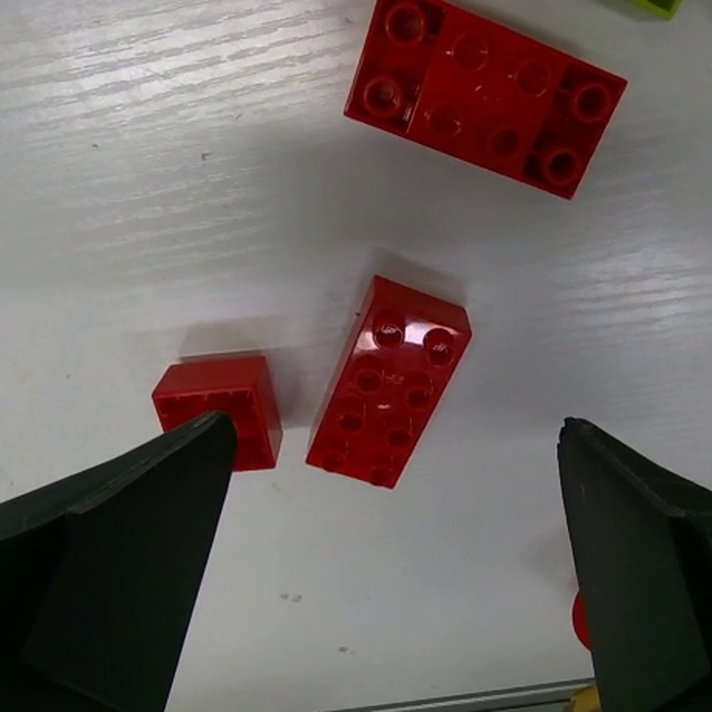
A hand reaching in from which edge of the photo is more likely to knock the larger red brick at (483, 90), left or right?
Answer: Right
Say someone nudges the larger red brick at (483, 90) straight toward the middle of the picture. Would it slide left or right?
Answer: Left
